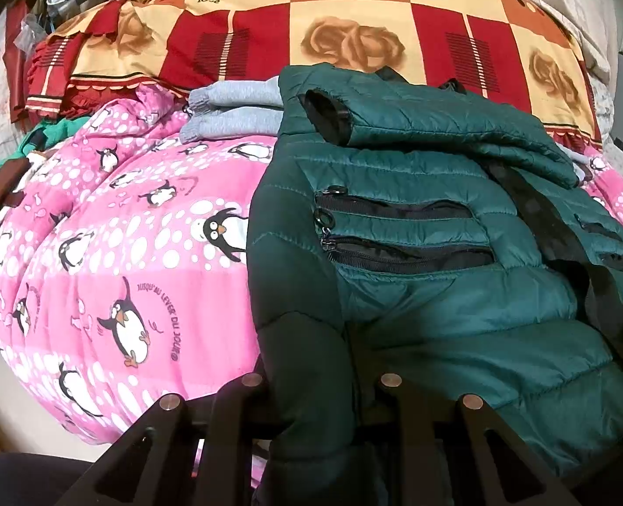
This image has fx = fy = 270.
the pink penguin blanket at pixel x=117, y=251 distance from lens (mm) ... 175
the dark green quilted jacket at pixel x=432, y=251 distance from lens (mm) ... 129
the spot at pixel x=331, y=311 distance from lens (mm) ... 97
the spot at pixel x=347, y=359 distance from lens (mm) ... 82
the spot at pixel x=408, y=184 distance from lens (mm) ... 169
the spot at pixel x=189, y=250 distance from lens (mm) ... 167
